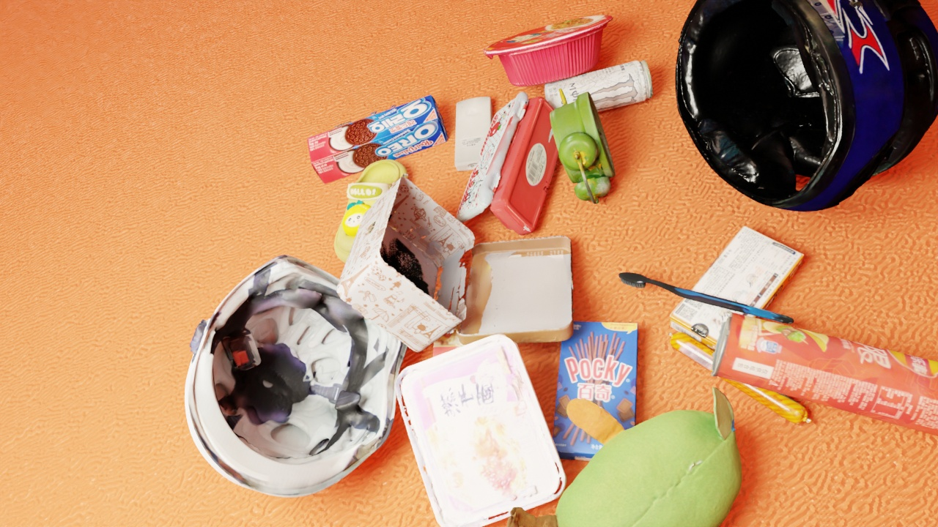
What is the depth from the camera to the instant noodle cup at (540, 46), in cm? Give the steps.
Edge pixels: (484, 51), (611, 19)
True size parallel to the image plane ≈ 19.4 cm
Apparent size = √((611 - 484)² + (51 - 19)²) = 131 px
Focal length ≈ 670 px
Distance from the camera = focal length · true size / apparent size = 670 · 19.4 / 131 = 99.2 cm
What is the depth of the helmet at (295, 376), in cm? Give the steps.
Edge pixels: (208, 463), (360, 313)
True size parallel to the image plane ≈ 23.5 cm
Apparent size = √((360 - 208)² + (463 - 313)²) = 214 px
Distance from the camera = focal length · true size / apparent size = 670 · 23.5 / 214 = 73.6 cm
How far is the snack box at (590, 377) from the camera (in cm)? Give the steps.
Edge pixels: (592, 322), (588, 460)
True size parallel to the image plane ≈ 15.2 cm
Apparent size = √((592 - 588)² + (460 - 322)²) = 138 px
Distance from the camera = focal length · true size / apparent size = 670 · 15.2 / 138 = 73.8 cm
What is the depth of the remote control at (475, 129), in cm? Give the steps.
Edge pixels: (472, 97), (470, 171)
True size parallel to the image plane ≈ 11.0 cm
Apparent size = √((472 - 470)² + (171 - 97)²) = 74 px
Distance from the camera = focal length · true size / apparent size = 670 · 11.0 / 74 = 99.6 cm
